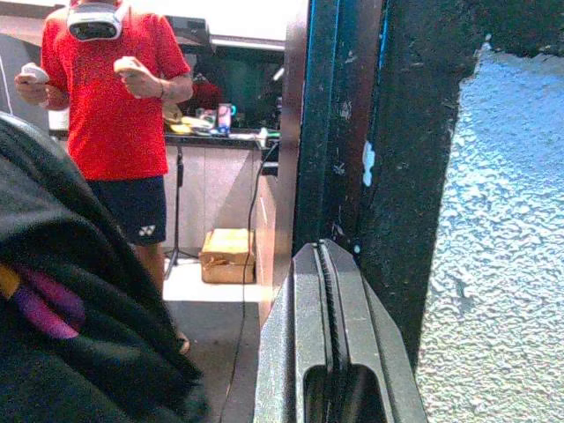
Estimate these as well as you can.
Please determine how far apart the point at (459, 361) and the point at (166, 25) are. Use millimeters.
1164 mm
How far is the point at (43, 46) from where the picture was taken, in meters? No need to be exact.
1.04 m
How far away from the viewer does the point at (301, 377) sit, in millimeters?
64 mm
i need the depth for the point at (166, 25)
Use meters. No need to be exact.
1.06 m
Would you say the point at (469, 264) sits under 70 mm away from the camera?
no
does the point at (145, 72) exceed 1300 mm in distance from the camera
no
